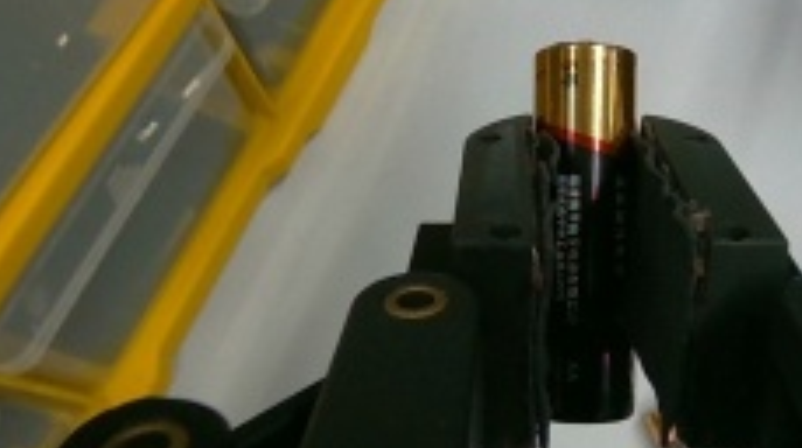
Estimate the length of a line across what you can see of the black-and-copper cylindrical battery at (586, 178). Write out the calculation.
Actual size ≈ 4.5 cm
Edges: (586, 43), (586, 421)
Size in the image = 421 - 43 = 378 px
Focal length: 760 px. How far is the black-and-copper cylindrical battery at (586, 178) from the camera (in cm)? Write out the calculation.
Depth = focal length · actual size / size in the image = 760 · 4.5 / 378 = 9.0 cm
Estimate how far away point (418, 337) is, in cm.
6.6
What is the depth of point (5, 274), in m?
0.191
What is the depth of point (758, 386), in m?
0.075
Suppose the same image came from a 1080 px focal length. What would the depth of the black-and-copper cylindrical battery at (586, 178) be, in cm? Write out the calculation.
Depth = focal length · actual size / size in the image = 1080 · 4.5 / 378 = 12.9 cm
